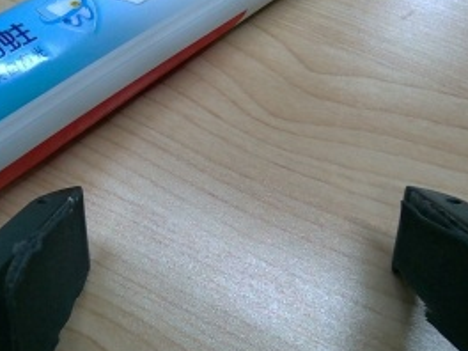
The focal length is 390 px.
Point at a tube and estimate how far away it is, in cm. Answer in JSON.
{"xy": [52, 71], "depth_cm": 9.9}
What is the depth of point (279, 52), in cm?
14.1
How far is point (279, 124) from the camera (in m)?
0.125
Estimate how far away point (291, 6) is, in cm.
15.3
